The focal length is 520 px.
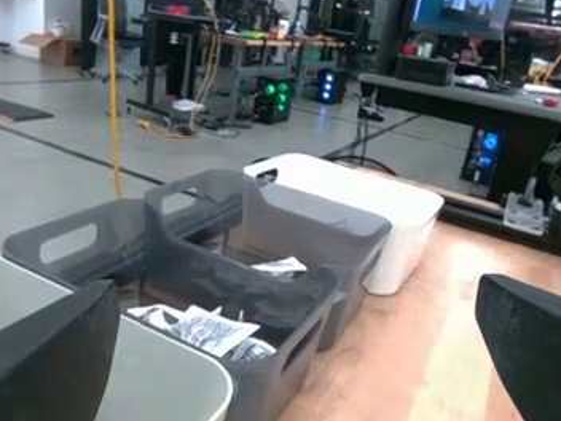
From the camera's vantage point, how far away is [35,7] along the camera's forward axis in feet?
14.447

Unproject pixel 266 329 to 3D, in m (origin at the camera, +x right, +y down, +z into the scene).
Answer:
(-0.011, 0.089, 0.387)

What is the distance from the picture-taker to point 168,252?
412 mm

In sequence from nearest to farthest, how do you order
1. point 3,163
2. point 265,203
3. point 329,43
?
1. point 265,203
2. point 3,163
3. point 329,43

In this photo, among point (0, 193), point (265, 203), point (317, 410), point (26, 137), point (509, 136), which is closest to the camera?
point (317, 410)

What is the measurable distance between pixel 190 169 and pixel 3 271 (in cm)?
249.0

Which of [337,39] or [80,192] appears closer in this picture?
[80,192]

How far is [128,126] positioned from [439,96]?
2.644 m

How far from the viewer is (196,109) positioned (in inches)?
132.22

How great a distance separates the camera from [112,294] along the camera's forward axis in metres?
0.101

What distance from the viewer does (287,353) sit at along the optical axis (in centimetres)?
27.9

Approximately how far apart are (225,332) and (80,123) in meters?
3.219

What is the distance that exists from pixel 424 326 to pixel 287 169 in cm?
23.1

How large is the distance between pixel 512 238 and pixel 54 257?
0.586 m

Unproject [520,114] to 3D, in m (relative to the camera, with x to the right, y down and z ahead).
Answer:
(0.481, -0.195, 1.068)

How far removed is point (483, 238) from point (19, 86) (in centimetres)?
395.7

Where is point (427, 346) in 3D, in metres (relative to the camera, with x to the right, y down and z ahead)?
(0.120, 0.112, 0.432)

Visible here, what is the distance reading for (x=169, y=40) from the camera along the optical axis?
3.487 meters

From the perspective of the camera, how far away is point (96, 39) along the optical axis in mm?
4274

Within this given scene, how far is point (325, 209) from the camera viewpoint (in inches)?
19.56

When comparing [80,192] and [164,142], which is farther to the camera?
[164,142]

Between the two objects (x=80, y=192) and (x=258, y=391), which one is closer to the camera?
(x=258, y=391)

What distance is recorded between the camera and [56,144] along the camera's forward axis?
2790 millimetres
